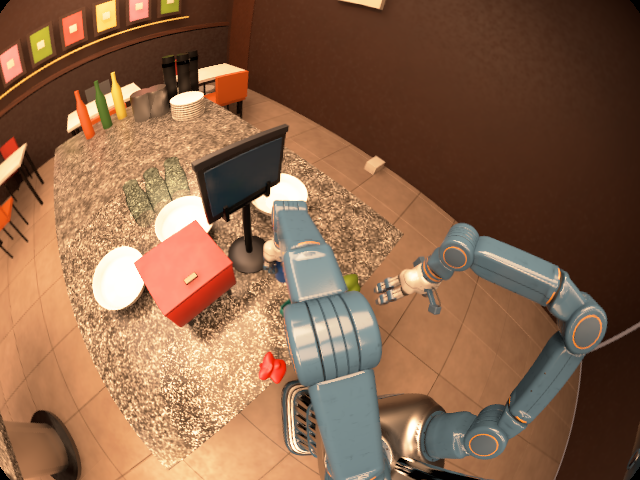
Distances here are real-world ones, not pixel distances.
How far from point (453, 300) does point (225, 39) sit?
5810 mm

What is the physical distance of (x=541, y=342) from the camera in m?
1.94

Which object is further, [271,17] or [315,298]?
[271,17]

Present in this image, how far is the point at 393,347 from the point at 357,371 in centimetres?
173.1

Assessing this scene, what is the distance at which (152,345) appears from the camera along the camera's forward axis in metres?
0.61

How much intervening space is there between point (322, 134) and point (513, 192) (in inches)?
105.18

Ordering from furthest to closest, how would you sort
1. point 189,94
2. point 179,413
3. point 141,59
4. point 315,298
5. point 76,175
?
point 141,59 → point 189,94 → point 76,175 → point 179,413 → point 315,298

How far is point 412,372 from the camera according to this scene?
1.59 m

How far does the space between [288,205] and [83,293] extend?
95.9 cm

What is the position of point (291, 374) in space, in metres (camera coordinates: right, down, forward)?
(-0.197, 0.931, 1.448)

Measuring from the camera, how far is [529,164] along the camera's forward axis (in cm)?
172.1

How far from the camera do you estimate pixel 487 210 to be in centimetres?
237.4

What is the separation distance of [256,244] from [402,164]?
2.60 m

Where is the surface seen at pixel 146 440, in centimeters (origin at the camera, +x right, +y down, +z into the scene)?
(-55.8, 64.5, 41.1)

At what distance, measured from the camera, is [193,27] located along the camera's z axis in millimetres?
2599

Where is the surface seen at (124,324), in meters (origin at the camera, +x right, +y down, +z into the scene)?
(-0.706, 0.305, 0.610)

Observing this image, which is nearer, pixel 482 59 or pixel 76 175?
pixel 76 175

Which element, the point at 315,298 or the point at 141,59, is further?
the point at 141,59

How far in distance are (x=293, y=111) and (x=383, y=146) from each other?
1.68m

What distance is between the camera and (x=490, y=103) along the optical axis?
169.1cm

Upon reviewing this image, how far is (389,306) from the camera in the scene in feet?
6.24

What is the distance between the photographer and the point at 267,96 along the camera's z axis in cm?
369.1

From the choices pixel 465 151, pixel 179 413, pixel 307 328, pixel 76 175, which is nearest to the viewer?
pixel 307 328
